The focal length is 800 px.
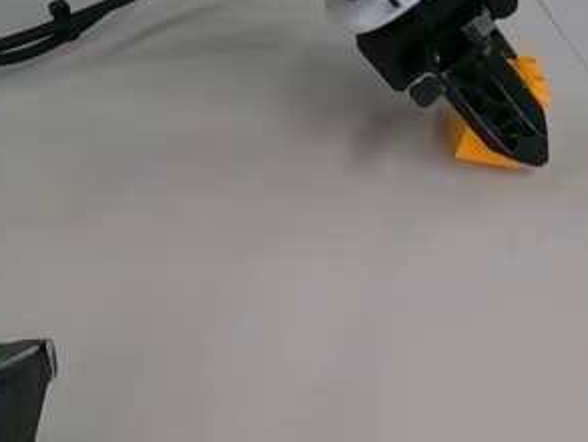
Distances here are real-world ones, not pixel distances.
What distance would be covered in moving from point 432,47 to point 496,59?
0.026m

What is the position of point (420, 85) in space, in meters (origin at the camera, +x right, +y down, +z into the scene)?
(0.049, -0.052, 0.318)

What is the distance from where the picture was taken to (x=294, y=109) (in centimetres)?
36.5

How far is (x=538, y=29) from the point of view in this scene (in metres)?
0.456

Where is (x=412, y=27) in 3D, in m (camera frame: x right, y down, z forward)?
(0.044, -0.072, 0.306)

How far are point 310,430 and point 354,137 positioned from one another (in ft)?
0.511

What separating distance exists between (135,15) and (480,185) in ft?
0.605

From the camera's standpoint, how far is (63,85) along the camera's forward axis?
35.1cm

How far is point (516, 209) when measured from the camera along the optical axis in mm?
341

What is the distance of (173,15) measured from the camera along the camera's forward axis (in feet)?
1.309

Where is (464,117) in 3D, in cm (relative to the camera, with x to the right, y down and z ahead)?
(6.9, -4.1, 32.8)

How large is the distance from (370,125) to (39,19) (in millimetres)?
164

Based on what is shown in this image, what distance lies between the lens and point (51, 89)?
1.141 feet

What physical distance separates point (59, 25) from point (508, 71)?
0.189 m

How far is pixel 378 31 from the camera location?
310 millimetres

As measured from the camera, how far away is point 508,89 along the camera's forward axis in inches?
12.69

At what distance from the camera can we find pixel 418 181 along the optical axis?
34.5 centimetres
